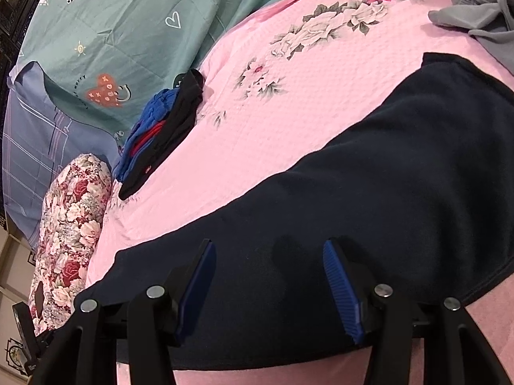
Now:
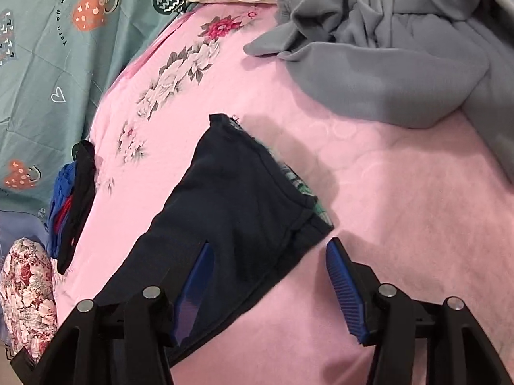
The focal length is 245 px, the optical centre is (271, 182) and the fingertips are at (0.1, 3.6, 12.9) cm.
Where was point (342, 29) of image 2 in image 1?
out of view
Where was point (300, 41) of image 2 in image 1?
[494, 26]
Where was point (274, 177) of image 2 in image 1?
out of view
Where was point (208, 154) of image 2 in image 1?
[432, 94]
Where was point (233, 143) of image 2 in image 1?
[478, 89]
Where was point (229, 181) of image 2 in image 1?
[466, 132]
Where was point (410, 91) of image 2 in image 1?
out of view
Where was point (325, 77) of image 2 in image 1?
out of view
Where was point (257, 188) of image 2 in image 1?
out of view
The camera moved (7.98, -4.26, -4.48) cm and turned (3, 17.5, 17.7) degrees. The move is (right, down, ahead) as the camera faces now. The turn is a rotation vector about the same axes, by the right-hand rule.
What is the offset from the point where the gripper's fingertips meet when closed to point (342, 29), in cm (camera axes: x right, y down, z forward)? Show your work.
Same point in image 1: out of view, so can't triangulate
Estimated depth ≈ 14.9 cm
Right of the camera ≈ 5.3 cm
Down from the camera ≈ -11.3 cm
From the fingertips = (right, down, depth) - fingertips = (5.3, -11.3, 14.9) - (0.1, 3.6, 12.9) = (5.2, -14.9, 2.0) cm
Would closing now pinch that exact spot? no
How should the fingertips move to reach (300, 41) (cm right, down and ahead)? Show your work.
Same point in image 1: (494, 26)
Lens distortion: too large to triangulate
Estimated depth ≈ 21.1 cm
Right of the camera ≈ 2.9 cm
Down from the camera ≈ -13.8 cm
From the fingertips = (right, down, depth) - fingertips = (2.9, -13.8, 21.1) - (0.1, 3.6, 12.9) = (2.8, -17.4, 8.2) cm
Would closing now pinch that exact spot? no
